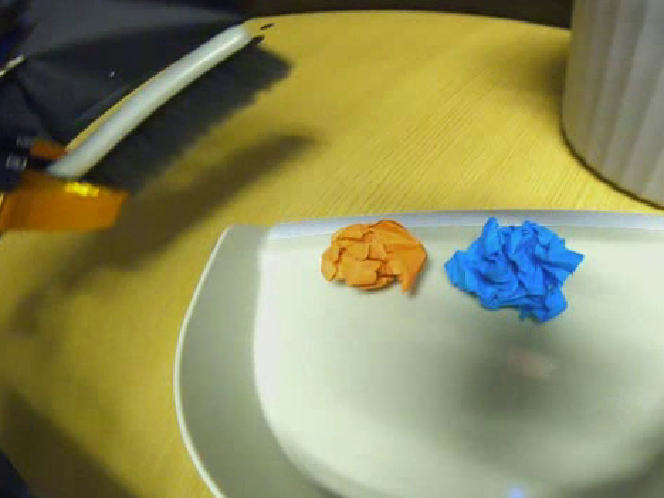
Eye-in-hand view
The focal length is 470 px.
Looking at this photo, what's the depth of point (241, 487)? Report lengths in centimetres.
12.3 centimetres
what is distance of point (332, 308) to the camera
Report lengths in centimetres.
18.9 centimetres
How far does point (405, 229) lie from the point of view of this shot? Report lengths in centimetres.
19.0 centimetres
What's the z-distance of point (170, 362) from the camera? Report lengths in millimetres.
274 millimetres
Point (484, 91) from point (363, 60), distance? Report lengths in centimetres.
15.9 centimetres
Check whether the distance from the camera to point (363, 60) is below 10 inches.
no
